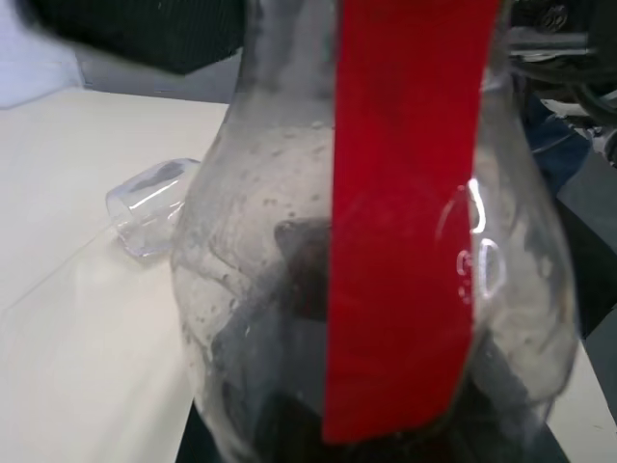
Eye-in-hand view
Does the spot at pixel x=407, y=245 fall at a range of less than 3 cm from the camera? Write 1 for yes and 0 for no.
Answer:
0
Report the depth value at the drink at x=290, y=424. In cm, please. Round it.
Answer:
7 cm
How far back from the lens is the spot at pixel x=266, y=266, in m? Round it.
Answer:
0.11 m
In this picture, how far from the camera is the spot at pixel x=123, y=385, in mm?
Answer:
222 mm
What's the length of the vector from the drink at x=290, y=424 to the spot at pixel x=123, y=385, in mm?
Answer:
191 mm
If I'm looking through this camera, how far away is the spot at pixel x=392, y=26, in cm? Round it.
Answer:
7 cm
